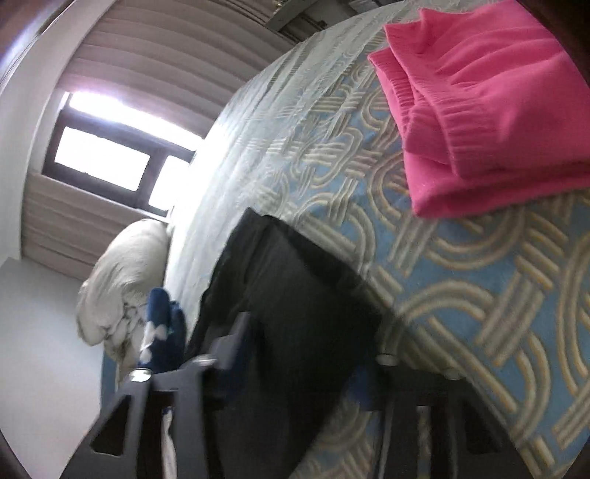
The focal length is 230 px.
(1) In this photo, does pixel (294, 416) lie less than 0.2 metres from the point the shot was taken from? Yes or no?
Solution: Yes.
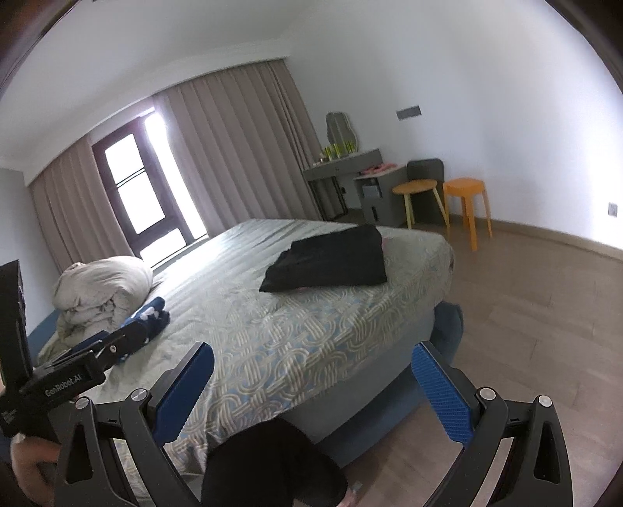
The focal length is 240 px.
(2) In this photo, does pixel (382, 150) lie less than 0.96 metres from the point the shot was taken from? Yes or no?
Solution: No.
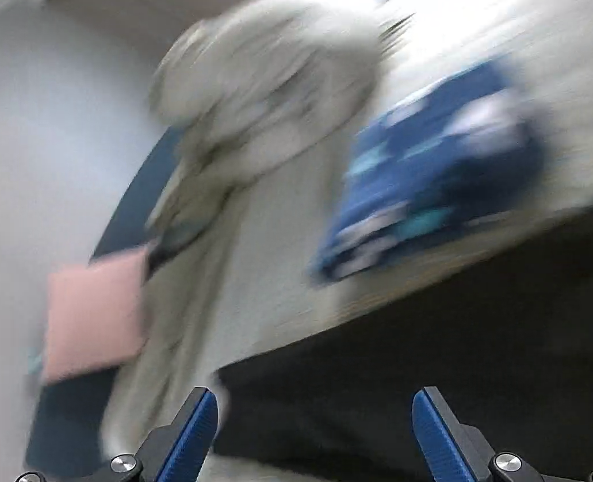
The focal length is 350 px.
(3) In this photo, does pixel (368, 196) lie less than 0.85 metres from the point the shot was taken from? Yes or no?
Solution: Yes.
